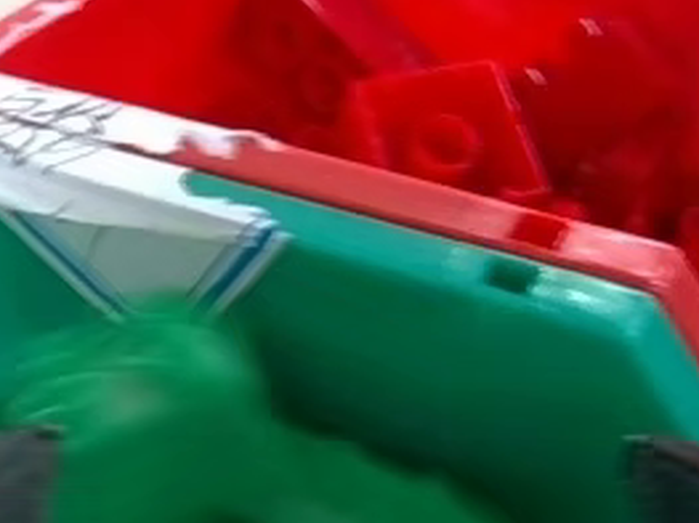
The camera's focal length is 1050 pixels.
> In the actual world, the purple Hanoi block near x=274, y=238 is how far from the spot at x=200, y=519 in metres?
This photo doesn't show any purple Hanoi block.
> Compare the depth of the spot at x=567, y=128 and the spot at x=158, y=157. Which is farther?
Farther: the spot at x=567, y=128
